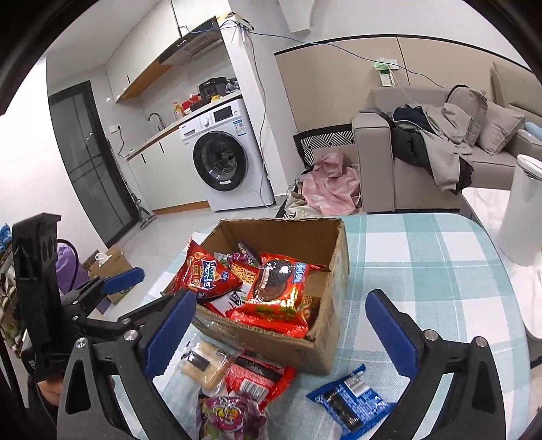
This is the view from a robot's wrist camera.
[request] Next: the cracker pack at (x=205, y=361) or the cardboard box at (x=333, y=260), which is closer to the camera? Tell me briefly.
[reply] The cardboard box is closer.
[request] Next: the spot at (x=281, y=145) or the blue pack at (x=350, y=398), which is closer to the camera? Tell me briefly.
[reply] The blue pack at (x=350, y=398) is closer.
[request] Next: the spot at (x=454, y=173) or the red Oreo pack at (x=276, y=288), which is closer to the camera? Tell me briefly.
[reply] The red Oreo pack at (x=276, y=288) is closer.
[request] Next: the spot at (x=377, y=359) or the spot at (x=148, y=183), which is closer to the camera? Tell me briefly.
[reply] The spot at (x=377, y=359) is closer.
[request] Next: the spot at (x=343, y=119) or the spot at (x=184, y=199), which is closer to the camera? Tell me briefly.
[reply] The spot at (x=343, y=119) is closer.
[request] Could you estimate how far the spot at (x=302, y=282) is from the camera? Tell me briefly.
[reply] The camera is 16 centimetres from the spot at (x=302, y=282).
[request] Find the distance between the spot at (x=302, y=282) and the red Oreo pack at (x=276, y=288). Tell me briefly.
[reply] Just about 2 centimetres.
[request] If you stretched a string from the cardboard box at (x=333, y=260) straight to the spot at (x=377, y=359), how long would it be? Tell me briefly.
[reply] Roughly 13 centimetres.
